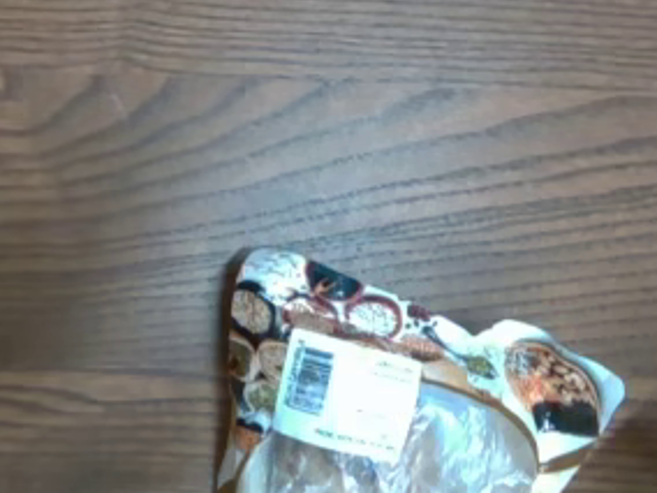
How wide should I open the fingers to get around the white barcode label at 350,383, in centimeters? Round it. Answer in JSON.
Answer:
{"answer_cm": 5}
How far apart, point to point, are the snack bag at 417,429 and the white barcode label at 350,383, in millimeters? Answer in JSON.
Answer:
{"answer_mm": 30}
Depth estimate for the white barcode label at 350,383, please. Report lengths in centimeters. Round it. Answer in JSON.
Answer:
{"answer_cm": 27}
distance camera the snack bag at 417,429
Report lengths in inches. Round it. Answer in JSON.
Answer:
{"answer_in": 11}
